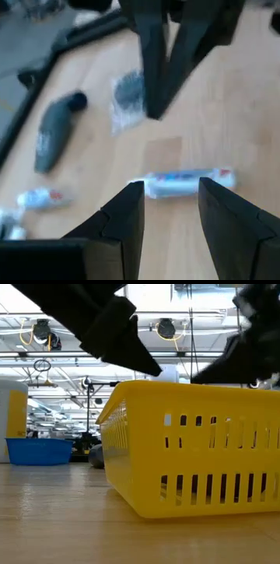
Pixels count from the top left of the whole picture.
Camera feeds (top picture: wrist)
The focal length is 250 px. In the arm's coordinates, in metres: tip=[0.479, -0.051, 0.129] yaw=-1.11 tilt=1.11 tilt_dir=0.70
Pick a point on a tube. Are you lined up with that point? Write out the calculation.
Tube: pixel (187, 182)
Spot straight below the gripper: (232, 262)
Offset right in the image: about -0.023 m
Offset up in the image: about 0.067 m
Image right, in the arm's axes = (cos(yaw), sin(yaw)) = (cos(-1.11), sin(-1.11)) = (0.445, -0.896)
Image up, in the arm's axes = (-sin(yaw), cos(yaw)) = (0.896, 0.445)
Move = offset right * image right + offset up * image up = -0.023 * (0.445, -0.896) + 0.067 * (0.896, 0.445) = (0.050, 0.050) m
New position = tip + move = (0.479, -0.051) + (0.050, 0.050) = (0.529, -0.001) m
Distance to move = sqrt(0.050^2 + 0.050^2) = 0.071 m
Lined up (within 0.02 m)? 0.071 >= 0.02, so no
